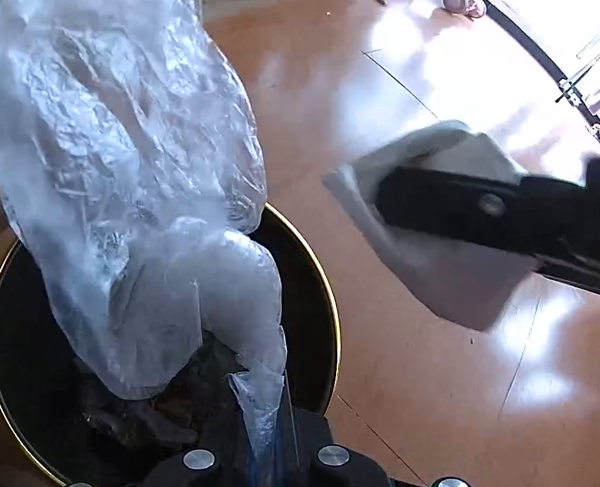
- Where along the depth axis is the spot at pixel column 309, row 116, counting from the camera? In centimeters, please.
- Approximately 87.5 centimeters.
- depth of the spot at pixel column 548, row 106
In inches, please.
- Approximately 73.9 inches.
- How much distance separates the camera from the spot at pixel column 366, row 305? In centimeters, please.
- Approximately 60.5 centimeters.
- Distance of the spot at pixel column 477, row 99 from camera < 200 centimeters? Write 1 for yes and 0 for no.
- 1
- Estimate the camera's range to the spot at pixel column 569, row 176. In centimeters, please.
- Approximately 149.4 centimeters.
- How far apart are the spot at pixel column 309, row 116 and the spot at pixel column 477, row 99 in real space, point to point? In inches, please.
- Approximately 35.9 inches.
